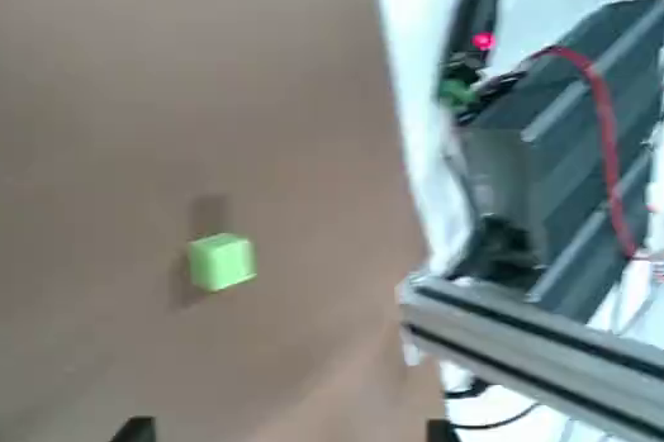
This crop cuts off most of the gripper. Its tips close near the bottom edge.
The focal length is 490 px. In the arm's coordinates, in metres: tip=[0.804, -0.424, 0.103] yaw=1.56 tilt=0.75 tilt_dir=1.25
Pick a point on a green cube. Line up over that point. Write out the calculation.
Green cube: pixel (219, 265)
Where the gripper would land: (153, 321)
Gap right in the picture ~ 0.024 m
Gap up in the picture ~ 0.029 m
Picture right, in the arm's axes = (cos(yaw), sin(yaw)) = (cos(1.56), sin(1.56)) = (0.011, 1.000)
Picture up, in the arm's axes = (-sin(yaw), cos(yaw)) = (-1.000, 0.011)
Move = gap right * picture right + gap up * picture up = 0.024 * (0.011, 1.000) + 0.029 * (-1.000, 0.011) = (-0.029, 0.024) m
New position = tip + move = (0.804, -0.424) + (-0.029, 0.024) = (0.775, -0.400) m
Length of the move = sqrt((-0.029)**2 + 0.024**2) = 0.038 m
Already lined up (within 0.02 m)? 0.038 >= 0.02, so no
